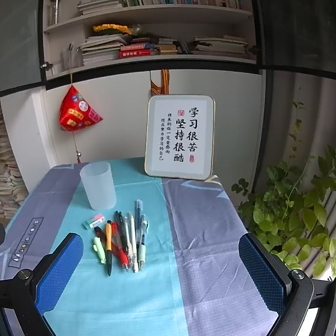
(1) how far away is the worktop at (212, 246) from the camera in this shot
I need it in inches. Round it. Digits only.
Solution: 12
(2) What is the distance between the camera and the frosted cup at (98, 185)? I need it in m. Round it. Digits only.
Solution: 0.39
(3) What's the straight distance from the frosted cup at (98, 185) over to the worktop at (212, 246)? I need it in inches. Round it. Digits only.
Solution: 10
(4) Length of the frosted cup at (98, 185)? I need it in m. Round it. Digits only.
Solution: 0.12
